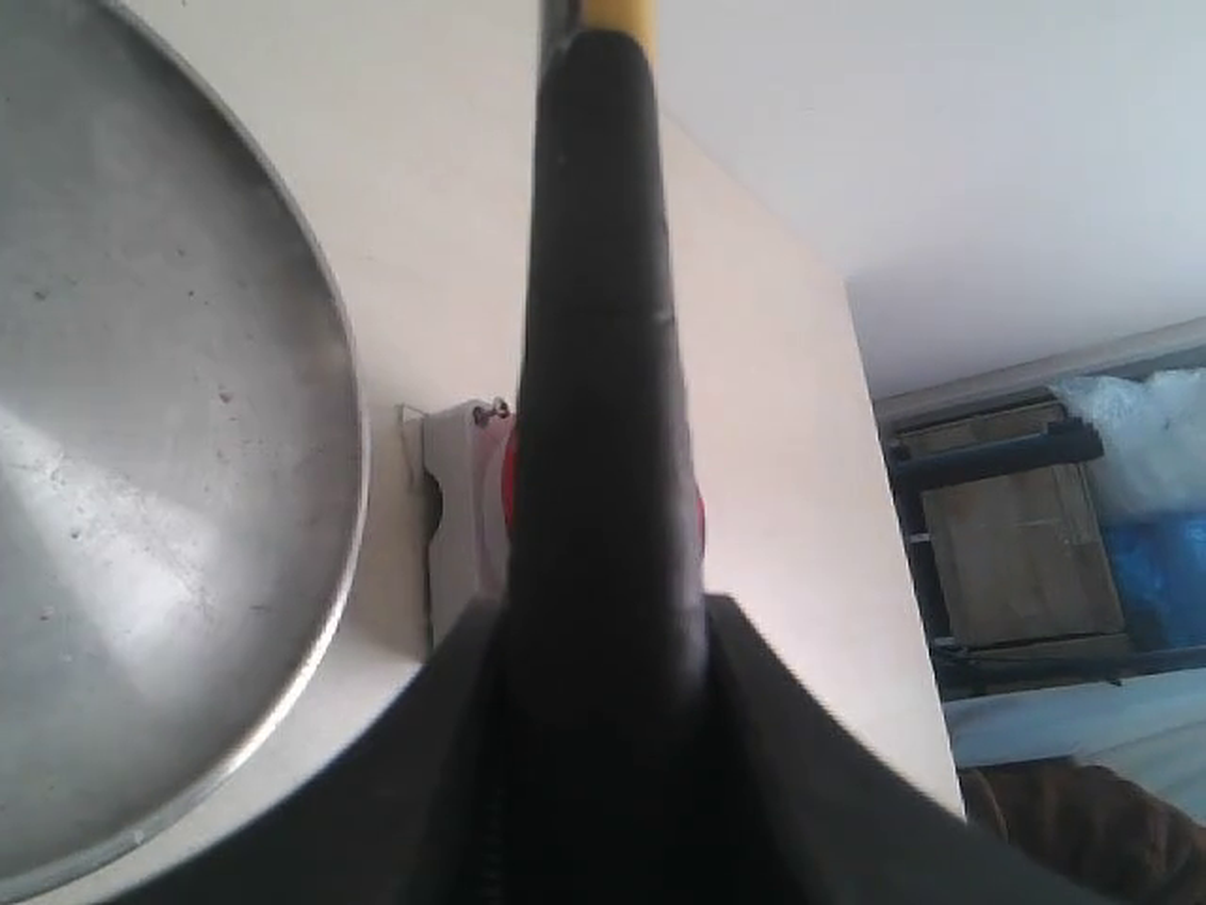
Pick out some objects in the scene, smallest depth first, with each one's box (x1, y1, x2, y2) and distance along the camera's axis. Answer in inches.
round metal pan: [0, 0, 367, 901], 9.2 in
blue plastic container: [1102, 515, 1206, 650], 136.8 in
clear plastic bag: [1051, 370, 1206, 524], 139.0 in

